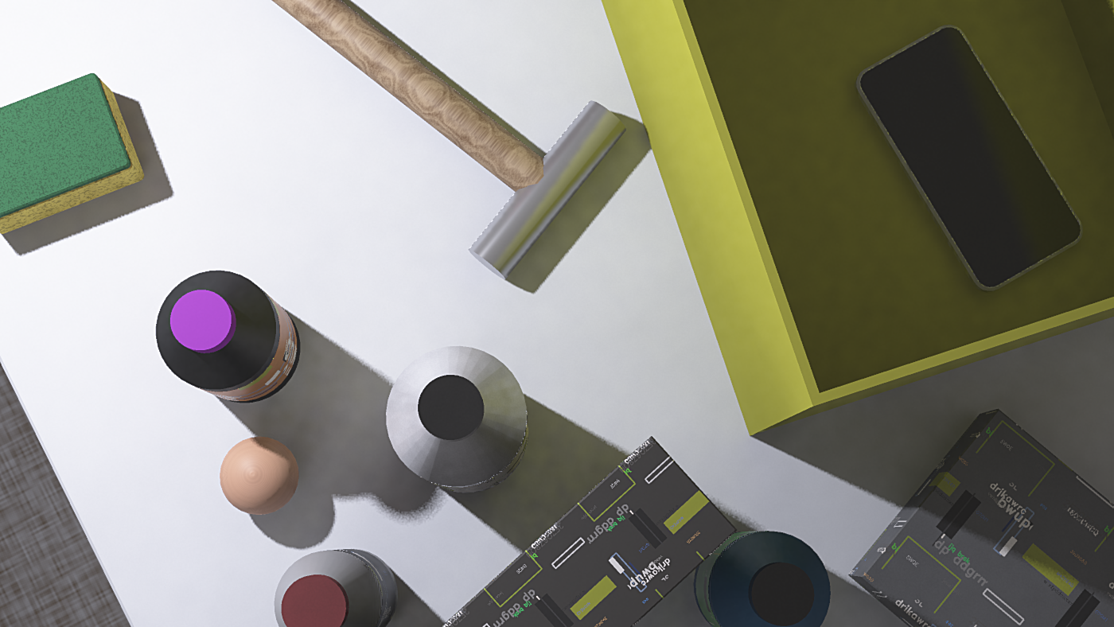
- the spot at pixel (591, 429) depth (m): 0.94
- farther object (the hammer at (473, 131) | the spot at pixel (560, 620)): hammer at (473, 131)
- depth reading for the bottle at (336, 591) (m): 0.77
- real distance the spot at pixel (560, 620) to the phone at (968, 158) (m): 0.39
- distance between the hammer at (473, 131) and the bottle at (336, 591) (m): 0.29
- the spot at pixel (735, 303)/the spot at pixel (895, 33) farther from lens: spot at pixel (895, 33)
